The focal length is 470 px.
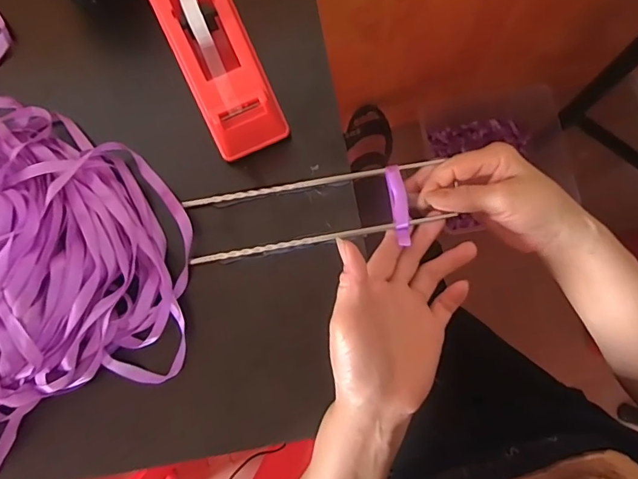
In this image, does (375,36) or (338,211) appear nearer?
(338,211)

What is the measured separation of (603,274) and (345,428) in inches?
9.31

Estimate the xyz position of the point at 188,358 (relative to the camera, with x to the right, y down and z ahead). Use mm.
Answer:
(-105, 95, 381)

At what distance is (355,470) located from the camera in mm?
336

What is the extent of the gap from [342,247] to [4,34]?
1.253 feet

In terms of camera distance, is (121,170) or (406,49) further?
(406,49)

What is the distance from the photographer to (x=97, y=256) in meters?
0.36

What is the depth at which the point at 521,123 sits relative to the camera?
3.737ft

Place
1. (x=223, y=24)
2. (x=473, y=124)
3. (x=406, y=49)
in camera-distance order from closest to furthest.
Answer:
(x=223, y=24) → (x=406, y=49) → (x=473, y=124)

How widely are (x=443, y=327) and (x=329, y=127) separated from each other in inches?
7.68

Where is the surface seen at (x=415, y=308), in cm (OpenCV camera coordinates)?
(7.5, 5.4, 36.7)

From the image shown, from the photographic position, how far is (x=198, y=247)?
1.328ft

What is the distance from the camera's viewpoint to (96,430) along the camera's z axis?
1.275ft

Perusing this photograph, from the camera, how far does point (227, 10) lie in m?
0.36

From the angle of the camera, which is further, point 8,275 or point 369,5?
point 369,5

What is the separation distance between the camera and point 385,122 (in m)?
1.01

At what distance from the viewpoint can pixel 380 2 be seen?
0.70 meters

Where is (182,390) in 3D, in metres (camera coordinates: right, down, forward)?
(-0.108, 0.119, 0.377)

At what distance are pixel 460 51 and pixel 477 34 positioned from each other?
5.2cm

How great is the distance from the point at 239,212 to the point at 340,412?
0.18 m

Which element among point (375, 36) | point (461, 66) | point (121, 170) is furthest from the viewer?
point (461, 66)

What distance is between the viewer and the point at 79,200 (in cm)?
37.6

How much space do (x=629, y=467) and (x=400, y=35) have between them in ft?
2.33
